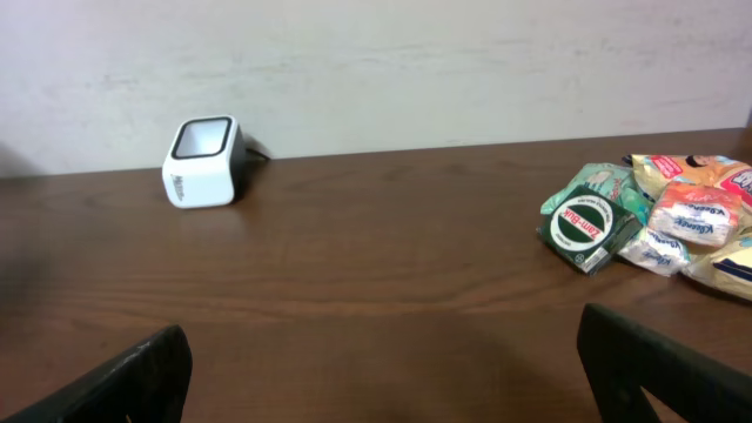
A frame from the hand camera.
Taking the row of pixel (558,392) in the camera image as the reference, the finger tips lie above it.
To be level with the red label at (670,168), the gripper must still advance 28.1 centimeters.
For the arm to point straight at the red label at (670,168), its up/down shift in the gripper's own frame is 4.4 centimeters down.
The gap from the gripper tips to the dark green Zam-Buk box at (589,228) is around 30.9 centimeters.
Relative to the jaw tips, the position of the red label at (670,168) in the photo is higher.
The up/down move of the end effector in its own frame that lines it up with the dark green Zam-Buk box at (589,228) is 8.3 centimeters down.
